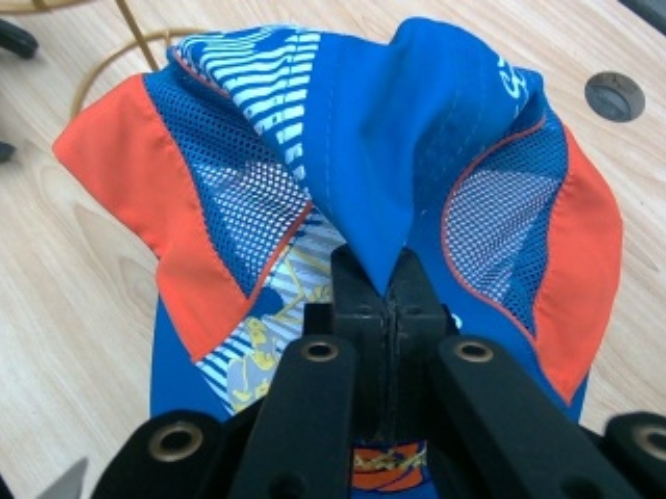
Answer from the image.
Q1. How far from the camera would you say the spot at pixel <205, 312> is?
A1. 14.0cm.

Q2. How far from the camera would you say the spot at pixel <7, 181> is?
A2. 33.1cm.

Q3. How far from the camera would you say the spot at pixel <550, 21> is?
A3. 39.1cm.

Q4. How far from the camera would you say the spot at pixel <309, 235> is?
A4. 13.0cm.

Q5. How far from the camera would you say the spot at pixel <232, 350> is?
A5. 13.6cm.

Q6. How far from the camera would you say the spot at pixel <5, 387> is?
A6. 28.5cm.

